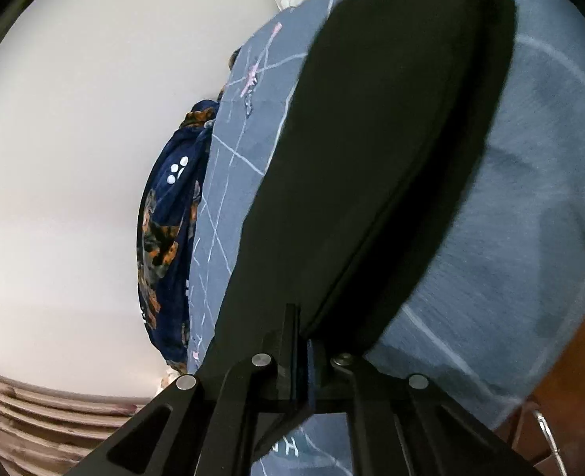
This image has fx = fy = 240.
depth of pixel (x=117, y=160): 52cm.
depth of pixel (x=445, y=69): 6cm.
depth of pixel (x=429, y=240): 8cm.
depth of pixel (x=332, y=292): 10cm.
